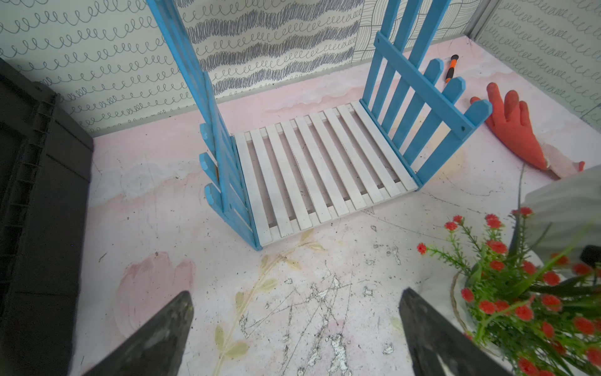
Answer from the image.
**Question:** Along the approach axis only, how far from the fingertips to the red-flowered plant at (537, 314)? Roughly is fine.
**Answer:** 3 centimetres

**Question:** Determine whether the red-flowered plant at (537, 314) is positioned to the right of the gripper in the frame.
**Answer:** yes

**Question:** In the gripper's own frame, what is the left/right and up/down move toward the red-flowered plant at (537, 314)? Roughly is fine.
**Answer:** right 17 centimetres / down 6 centimetres

